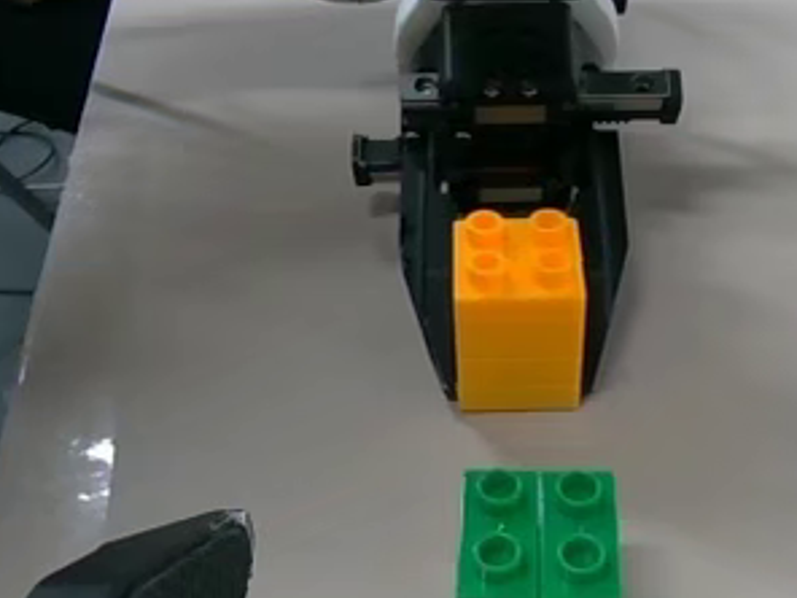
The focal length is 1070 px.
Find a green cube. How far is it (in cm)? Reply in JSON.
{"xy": [496, 540], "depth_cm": 20.8}
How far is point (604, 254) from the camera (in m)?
0.284
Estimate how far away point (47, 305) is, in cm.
31.0
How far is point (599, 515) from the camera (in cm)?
21.6
